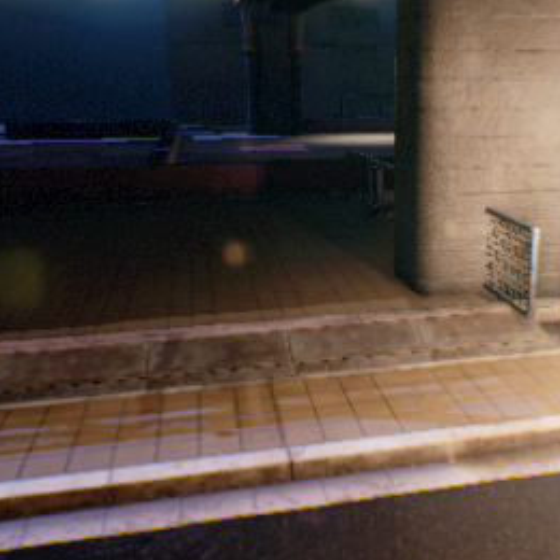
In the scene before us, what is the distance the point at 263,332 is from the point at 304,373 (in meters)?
0.90

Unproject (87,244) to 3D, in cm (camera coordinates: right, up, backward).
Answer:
(-359, 73, -1367)

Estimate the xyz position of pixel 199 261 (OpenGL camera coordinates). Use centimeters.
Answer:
(-132, 35, -1210)

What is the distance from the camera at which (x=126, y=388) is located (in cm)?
766

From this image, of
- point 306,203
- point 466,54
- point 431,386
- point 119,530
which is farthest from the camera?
point 306,203

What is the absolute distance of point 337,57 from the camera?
49.3 metres

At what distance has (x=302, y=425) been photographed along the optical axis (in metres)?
6.67

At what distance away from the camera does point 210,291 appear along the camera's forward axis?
10.4 meters

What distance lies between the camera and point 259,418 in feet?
22.5

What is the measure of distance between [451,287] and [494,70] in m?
3.10

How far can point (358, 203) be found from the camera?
1720 centimetres

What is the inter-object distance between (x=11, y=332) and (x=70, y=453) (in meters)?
3.09

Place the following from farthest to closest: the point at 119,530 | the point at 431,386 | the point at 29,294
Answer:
the point at 29,294 > the point at 431,386 > the point at 119,530

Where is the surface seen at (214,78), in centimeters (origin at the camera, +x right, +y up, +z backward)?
(-440, 1430, -4859)

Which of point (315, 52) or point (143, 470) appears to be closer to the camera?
point (143, 470)

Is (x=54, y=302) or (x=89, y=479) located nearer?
(x=89, y=479)

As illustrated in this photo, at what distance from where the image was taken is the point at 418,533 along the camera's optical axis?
5.36 m

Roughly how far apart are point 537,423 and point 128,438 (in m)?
3.83

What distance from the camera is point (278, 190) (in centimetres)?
1840

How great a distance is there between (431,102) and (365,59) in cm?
4312

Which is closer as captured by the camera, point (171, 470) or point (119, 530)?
point (119, 530)

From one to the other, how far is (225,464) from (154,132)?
1373 inches

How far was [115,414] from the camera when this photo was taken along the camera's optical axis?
23.4ft
